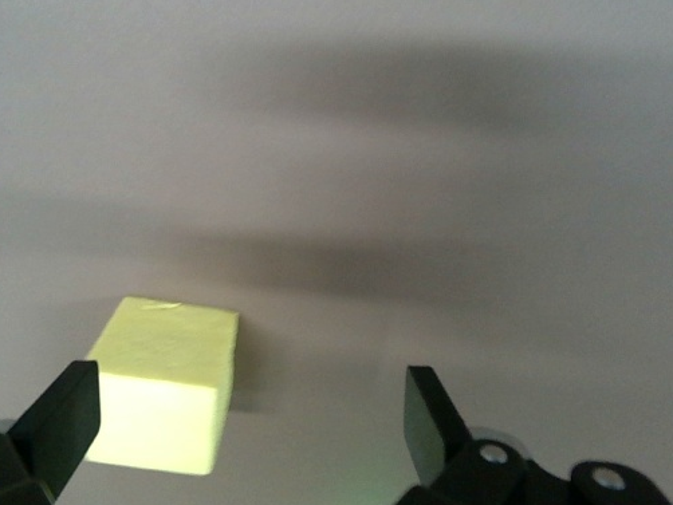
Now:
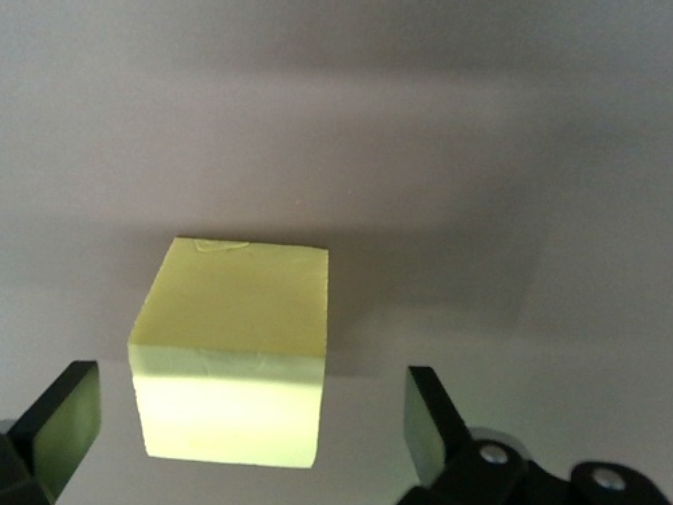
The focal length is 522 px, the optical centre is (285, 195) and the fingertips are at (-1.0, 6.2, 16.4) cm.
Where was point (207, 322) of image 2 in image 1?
[139, 360]
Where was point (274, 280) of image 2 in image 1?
[193, 333]
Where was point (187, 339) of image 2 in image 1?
[125, 371]
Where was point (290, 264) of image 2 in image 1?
[207, 322]
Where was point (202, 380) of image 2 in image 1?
[131, 401]
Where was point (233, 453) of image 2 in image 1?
[150, 458]
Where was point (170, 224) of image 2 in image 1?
[123, 285]
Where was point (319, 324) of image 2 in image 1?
[223, 367]
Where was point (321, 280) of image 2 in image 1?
[229, 335]
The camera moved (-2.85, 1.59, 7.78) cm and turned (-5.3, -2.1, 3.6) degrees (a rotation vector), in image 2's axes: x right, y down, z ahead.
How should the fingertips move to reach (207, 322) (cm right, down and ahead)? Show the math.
Same point in image 1: (139, 360)
Lens distortion: small
Without the rotation = (139, 360) rotated by (5.3, 2.1, -3.6) degrees = (172, 315)
Parallax in x = 172 - 207 = -35 px
Pixels from centre = 172 - 285 = -113 px
Depth = (focal length * move right - pixels from centre * move ahead) / parallax = (522 * (-2.85) - (-113) * 7.78) / (-35) = (-1487.7 - (-879.14)) / (-35) = -608.56 / (-35) = 17.4 cm
Right of the camera = (x - centre x) * depth / focal length = (207 - 285) * 17.4 / 522 = -2.6 cm
Down from the camera = (y - centre y) * depth / focal length = (322 - 195) * 17.4 / 522 = 4.2 cm
From the fingertips = (right, down, depth) - fingertips = (-2.6, 4.2, 17.4) - (-1.0, 6.2, 16.4) = (-1.6, -2.0, 1.0) cm
Between the fingers? no
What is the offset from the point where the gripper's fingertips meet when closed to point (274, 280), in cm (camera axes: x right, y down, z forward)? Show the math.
Same point in image 1: (193, 333)
Lens distortion: small
Without the rotation = (193, 333) rotated by (5.3, 2.1, -3.6) degrees = (221, 287)
Parallax in x = 221 - 274 = -53 px
Pixels from centre = 221 - 285 = -64 px
Depth = (focal length * move right - pixels from centre * move ahead) / parallax = (522 * (-2.85) - (-64) * 7.78) / (-53) = (-1487.7 - (-497.92)) / (-53) = -989.78 / (-53) = 18.7 cm
Right of the camera = (x - centre x) * depth / focal length = (274 - 285) * 18.7 / 522 = -0.4 cm
Down from the camera = (y - centre y) * depth / focal length = (280 - 195) * 18.7 / 522 = 3.0 cm
From the fingertips = (right, down, depth) - fingertips = (-0.4, 3.0, 18.7) - (-1.0, 6.2, 16.4) = (0.6, -3.2, 2.3) cm
Between the fingers? no
